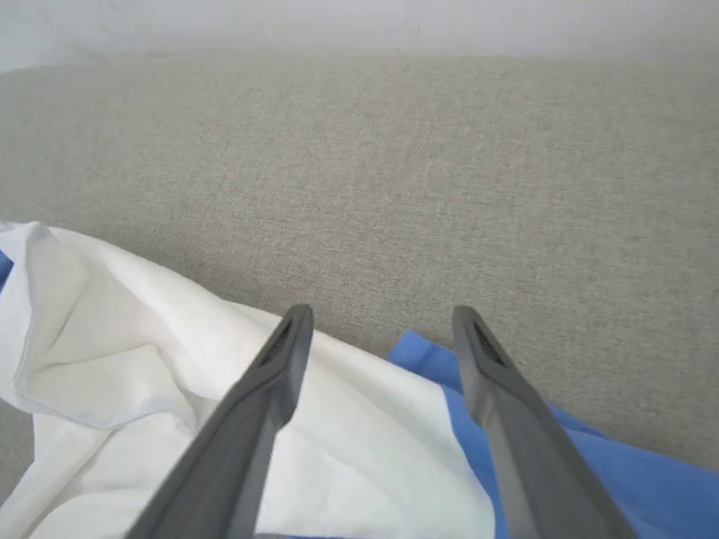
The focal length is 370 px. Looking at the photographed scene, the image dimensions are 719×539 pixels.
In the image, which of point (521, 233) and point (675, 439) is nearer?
point (675, 439)

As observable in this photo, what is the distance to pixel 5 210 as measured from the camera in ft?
1.137

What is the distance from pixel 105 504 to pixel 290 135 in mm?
260

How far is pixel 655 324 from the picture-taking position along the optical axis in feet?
0.583

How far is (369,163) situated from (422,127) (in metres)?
0.047

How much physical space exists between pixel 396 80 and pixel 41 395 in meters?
0.306

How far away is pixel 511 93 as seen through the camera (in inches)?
10.06

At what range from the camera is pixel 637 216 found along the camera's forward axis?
0.199 m

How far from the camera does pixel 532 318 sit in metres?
0.193

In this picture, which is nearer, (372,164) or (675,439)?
(675,439)

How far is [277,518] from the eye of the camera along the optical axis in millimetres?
180

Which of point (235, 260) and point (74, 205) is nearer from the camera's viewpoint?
point (235, 260)

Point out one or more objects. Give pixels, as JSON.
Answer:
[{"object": "blue shoulder", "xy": [657, 484]}]

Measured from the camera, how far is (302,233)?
9.79 inches

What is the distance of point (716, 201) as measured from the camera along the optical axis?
19.2cm

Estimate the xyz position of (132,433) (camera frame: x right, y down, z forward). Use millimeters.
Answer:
(-131, 95, 220)

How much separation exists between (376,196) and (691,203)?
0.186 meters

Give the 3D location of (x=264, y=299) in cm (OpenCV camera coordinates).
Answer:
(-5.9, 1.9, 23.7)
